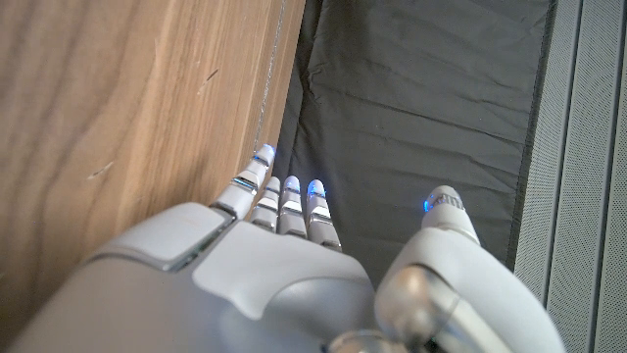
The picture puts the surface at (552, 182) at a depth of 122.9 cm.
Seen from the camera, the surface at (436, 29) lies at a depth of 69.9 cm.
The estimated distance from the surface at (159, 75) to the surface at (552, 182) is 179.7 cm.
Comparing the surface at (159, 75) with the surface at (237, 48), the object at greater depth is the surface at (237, 48).
